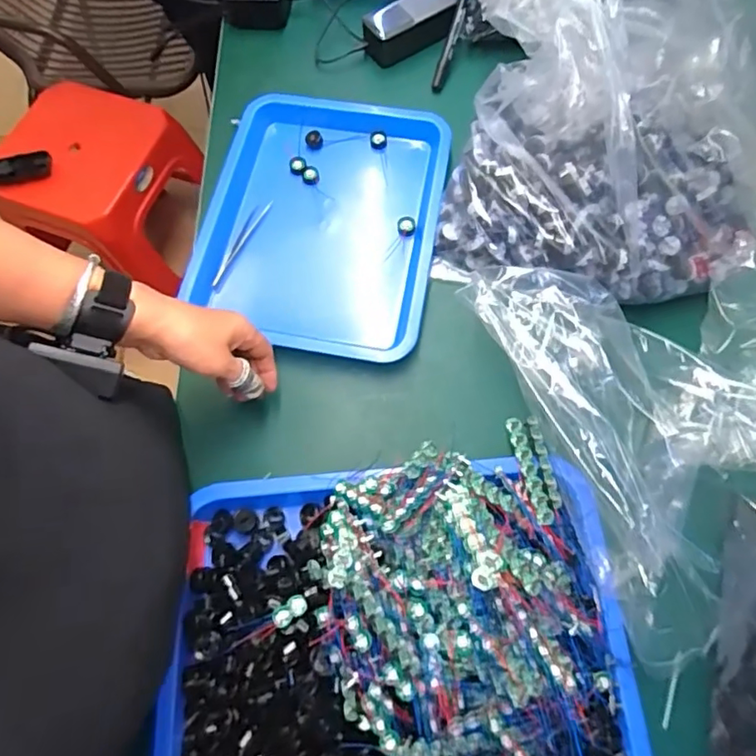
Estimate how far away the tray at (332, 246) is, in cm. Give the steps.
Edge pixels: (339, 101), (296, 351)
Physical size ≈ 29.8 cm
Size in the image = √((339 − 296)² + (351 − 101)²) = 254 px
Focal length ≈ 560 px
Depth = focal length × physical size / size in the image = 560 × 29.8 / 254 = 65.7 cm
